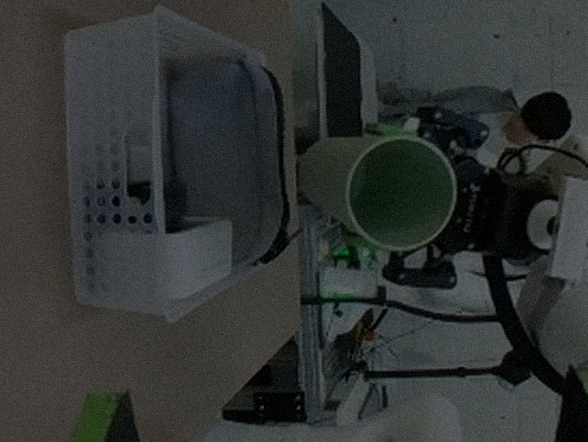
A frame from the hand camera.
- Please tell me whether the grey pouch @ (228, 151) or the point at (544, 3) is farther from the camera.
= point at (544, 3)
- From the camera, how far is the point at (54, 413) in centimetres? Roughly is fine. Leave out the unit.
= 51
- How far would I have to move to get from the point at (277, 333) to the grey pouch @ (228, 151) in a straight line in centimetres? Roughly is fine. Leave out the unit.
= 49
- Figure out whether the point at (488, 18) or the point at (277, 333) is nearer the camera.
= point at (277, 333)
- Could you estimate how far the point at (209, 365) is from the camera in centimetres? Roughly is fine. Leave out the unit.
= 83
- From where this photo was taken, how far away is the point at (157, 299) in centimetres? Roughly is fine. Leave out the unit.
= 52
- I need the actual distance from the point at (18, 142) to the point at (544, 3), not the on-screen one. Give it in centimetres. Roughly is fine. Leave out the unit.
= 385
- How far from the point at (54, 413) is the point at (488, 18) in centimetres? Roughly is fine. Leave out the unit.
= 385
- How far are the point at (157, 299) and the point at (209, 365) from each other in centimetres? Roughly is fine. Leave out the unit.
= 33
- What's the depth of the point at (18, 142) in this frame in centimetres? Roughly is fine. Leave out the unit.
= 47
